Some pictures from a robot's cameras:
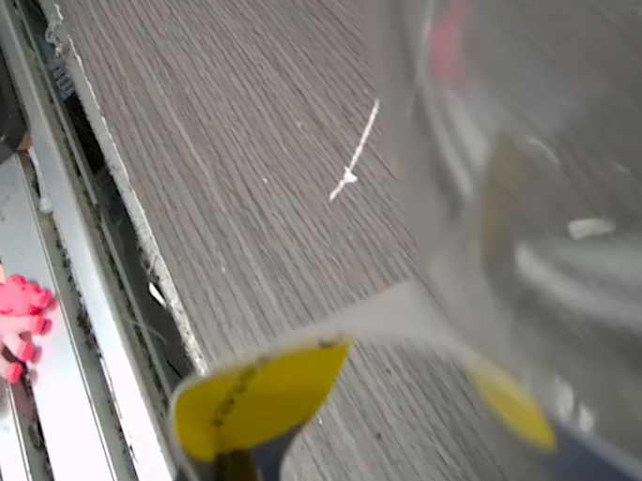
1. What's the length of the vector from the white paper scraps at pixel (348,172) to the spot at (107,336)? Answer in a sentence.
The vector from the white paper scraps at pixel (348,172) to the spot at (107,336) has a length of 99 millimeters.
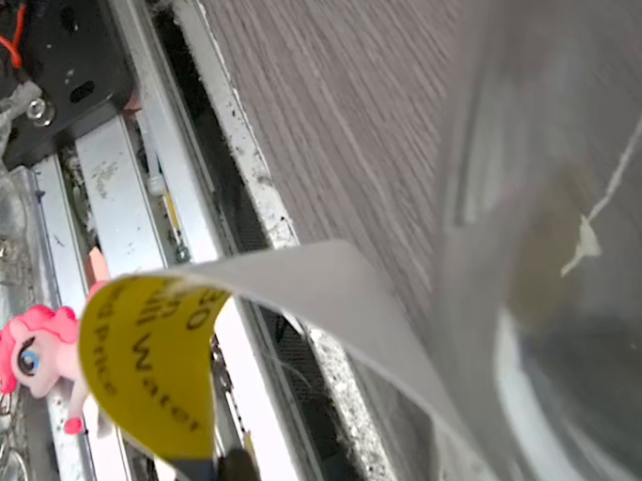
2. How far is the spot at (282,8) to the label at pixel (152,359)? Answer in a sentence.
Going straight from the spot at (282,8) to the label at pixel (152,359) covers 151 millimeters.
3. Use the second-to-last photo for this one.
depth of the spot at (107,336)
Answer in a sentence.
Looking through the camera, the spot at (107,336) is about 220 millimeters away.
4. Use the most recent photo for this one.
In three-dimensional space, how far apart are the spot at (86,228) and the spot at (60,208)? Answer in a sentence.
Going straight from the spot at (86,228) to the spot at (60,208) covers 12 millimeters.
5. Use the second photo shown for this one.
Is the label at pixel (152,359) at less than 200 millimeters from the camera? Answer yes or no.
yes
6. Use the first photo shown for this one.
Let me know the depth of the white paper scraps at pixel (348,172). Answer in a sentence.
In camera coordinates, the white paper scraps at pixel (348,172) have a depth of 210 millimeters.
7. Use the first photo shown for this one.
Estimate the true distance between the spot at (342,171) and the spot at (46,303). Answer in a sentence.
The spot at (46,303) lies at a distance from the spot at (342,171) of about 118 millimeters.
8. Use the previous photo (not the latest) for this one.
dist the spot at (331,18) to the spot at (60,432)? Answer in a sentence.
The segment joining the spot at (331,18) and the spot at (60,432) has a length of 166 millimeters.
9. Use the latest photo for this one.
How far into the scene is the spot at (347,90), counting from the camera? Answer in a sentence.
Judging by eye, the spot at (347,90) is 203 millimeters from the camera.
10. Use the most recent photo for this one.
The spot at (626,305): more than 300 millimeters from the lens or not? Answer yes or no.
no
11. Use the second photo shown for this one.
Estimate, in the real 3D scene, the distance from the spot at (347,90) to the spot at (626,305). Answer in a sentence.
The spot at (626,305) lies at a distance from the spot at (347,90) of about 92 millimeters.
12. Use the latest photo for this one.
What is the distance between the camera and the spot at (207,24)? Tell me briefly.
The spot at (207,24) is at a depth of 224 millimeters.
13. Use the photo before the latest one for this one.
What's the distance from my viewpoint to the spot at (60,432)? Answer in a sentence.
Relative to the camera, the spot at (60,432) sits at a depth of 215 millimeters.
